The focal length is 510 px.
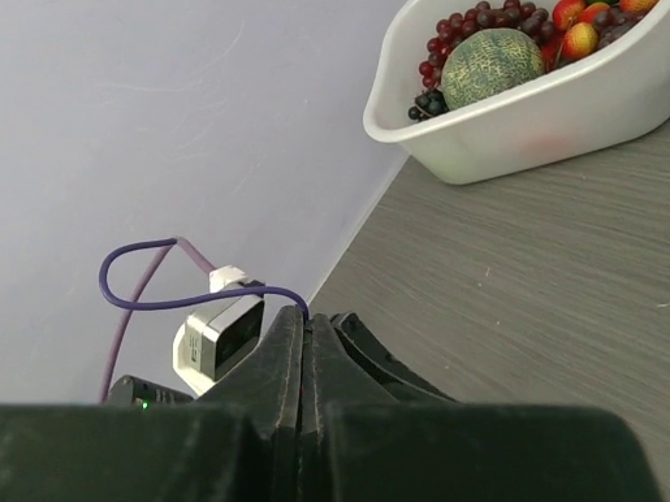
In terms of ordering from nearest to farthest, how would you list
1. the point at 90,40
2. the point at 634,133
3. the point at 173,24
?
the point at 634,133 < the point at 90,40 < the point at 173,24

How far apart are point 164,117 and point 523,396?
534 mm

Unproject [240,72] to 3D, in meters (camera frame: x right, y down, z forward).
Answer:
(-0.129, -0.242, 0.688)

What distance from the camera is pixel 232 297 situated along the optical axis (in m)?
0.278

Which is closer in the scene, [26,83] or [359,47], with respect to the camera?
[26,83]

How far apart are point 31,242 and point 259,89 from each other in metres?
0.359

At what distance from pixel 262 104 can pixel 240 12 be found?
121 millimetres

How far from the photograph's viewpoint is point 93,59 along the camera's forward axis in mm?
590

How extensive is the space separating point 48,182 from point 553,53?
2.070 feet

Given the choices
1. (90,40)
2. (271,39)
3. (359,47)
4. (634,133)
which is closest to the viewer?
(634,133)

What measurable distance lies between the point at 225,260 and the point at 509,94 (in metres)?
0.456

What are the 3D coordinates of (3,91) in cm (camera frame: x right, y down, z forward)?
(-37.1, -17.9, 55.3)

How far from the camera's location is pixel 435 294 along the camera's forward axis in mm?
622

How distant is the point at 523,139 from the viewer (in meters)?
0.558

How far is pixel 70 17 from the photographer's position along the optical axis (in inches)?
22.31

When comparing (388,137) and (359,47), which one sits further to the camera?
(359,47)

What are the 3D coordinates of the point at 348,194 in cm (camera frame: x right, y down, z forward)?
(2.0, -9.2, 83.8)

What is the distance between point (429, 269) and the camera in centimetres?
64.6

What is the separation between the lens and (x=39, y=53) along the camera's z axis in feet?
1.839

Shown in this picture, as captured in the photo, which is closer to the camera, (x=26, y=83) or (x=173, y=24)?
(x=26, y=83)

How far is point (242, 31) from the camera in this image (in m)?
0.674

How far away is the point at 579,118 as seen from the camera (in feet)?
1.693

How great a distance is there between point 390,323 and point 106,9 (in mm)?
506
